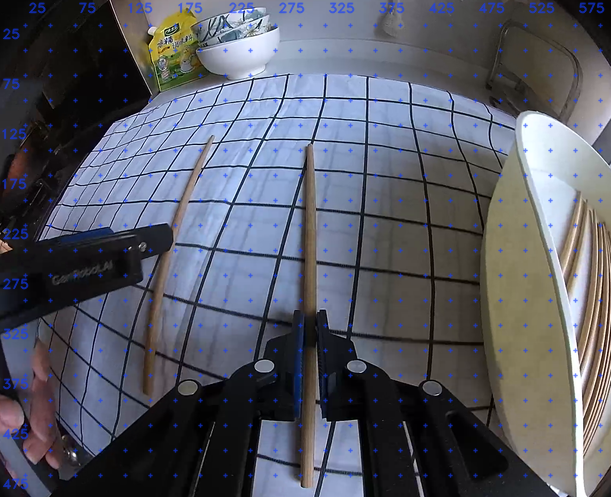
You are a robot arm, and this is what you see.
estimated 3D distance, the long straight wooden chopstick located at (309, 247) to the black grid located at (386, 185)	8 centimetres
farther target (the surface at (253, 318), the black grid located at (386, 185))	the black grid located at (386, 185)
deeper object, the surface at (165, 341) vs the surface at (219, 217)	the surface at (219, 217)
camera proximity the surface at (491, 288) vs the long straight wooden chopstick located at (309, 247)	the surface at (491, 288)
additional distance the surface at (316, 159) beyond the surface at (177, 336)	6 centimetres
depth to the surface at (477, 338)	11 centimetres
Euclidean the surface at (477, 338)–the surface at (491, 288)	4 centimetres
